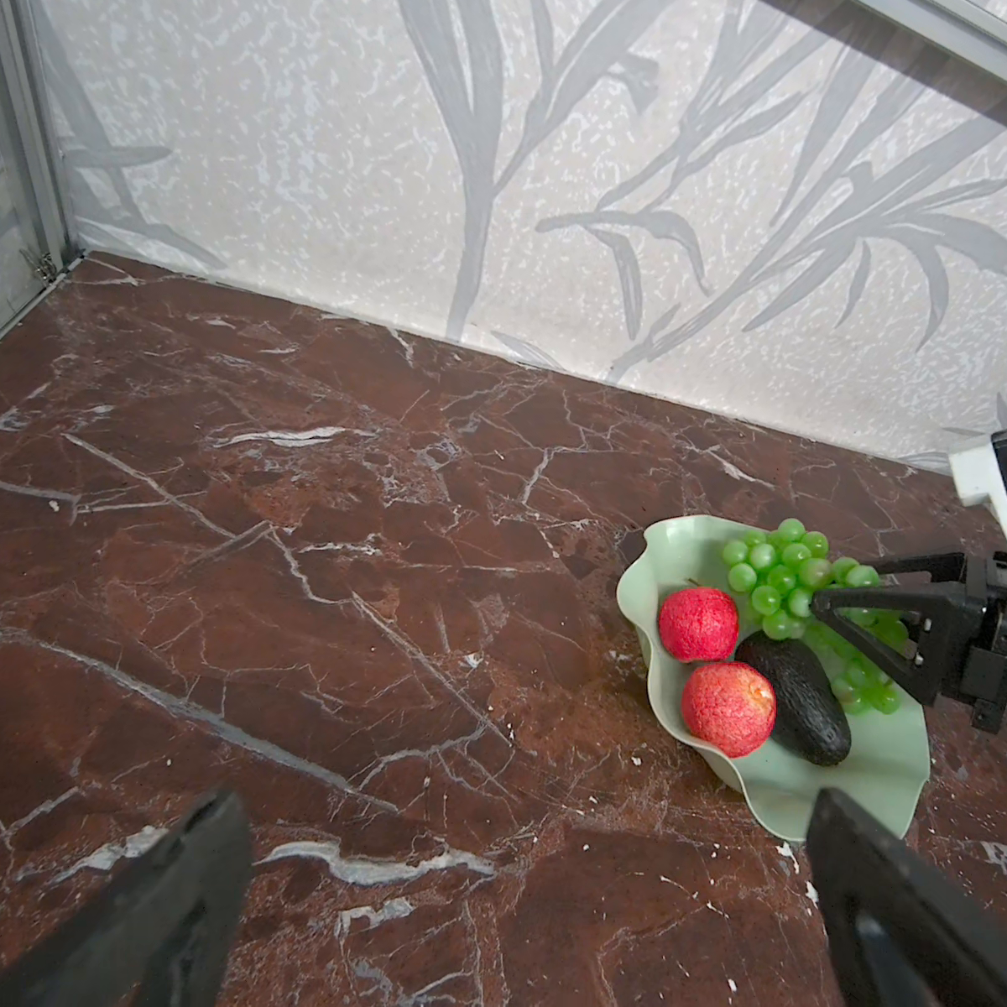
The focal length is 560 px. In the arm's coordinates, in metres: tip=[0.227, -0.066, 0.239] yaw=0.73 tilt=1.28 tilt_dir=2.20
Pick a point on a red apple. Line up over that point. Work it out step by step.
Red apple: pixel (727, 701)
Spot straight below the gripper: below the picture
Offset right in the picture ≈ 0.200 m
Offset up in the picture ≈ 0.143 m
Picture right, in the arm's axes = (cos(yaw), sin(yaw)) = (cos(0.73), sin(0.73)) = (0.745, 0.667)
Picture up, in the arm's axes = (-sin(yaw), cos(yaw)) = (-0.667, 0.745)
Move = offset right × picture right + offset up × picture up = 0.200 × (0.745, 0.667) + 0.143 × (-0.667, 0.745) = (0.054, 0.240) m
New position = tip + move = (0.227, -0.066) + (0.054, 0.240) = (0.281, 0.174) m
Length of the move = √(0.054² + 0.240²) = 0.246 m
Lined up before moving (within 0.02 m)? 0.246 ≥ 0.02, so no
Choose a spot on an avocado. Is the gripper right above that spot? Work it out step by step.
Avocado: pixel (811, 722)
Spot straight below the gripper: below the picture
Offset right in the picture ≈ 0.265 m
Offset up in the picture ≈ 0.140 m
Picture right, in the arm's axes = (cos(yaw), sin(yaw)) = (cos(0.73), sin(0.73)) = (0.745, 0.667)
Picture up, in the arm's axes = (-sin(yaw), cos(yaw)) = (-0.667, 0.745)
Move = offset right × picture right + offset up × picture up = 0.265 × (0.745, 0.667) + 0.140 × (-0.667, 0.745) = (0.104, 0.281) m
New position = tip + move = (0.227, -0.066) + (0.104, 0.281) = (0.331, 0.215) m
Length of the move = √(0.104² + 0.281²) = 0.300 m
Lined up (within 0.02 m)? 0.300 ≥ 0.02, so no
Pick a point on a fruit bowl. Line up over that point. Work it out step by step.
Fruit bowl: pixel (884, 770)
Spot straight below the gripper: below the picture
Offset right in the picture ≈ 0.321 m
Offset up in the picture ≈ 0.120 m
Picture right, in the arm's axes = (cos(yaw), sin(yaw)) = (cos(0.73), sin(0.73)) = (0.745, 0.667)
Picture up, in the arm's axes = (-sin(yaw), cos(yaw)) = (-0.667, 0.745)
Move = offset right × picture right + offset up × picture up = 0.321 × (0.745, 0.667) + 0.120 × (-0.667, 0.745) = (0.159, 0.304) m
New position = tip + move = (0.227, -0.066) + (0.159, 0.304) = (0.386, 0.238) m
Length of the move = √(0.159² + 0.304²) = 0.343 m
Lined up before moving (within 0.02 m)? 0.343 ≥ 0.02, so no
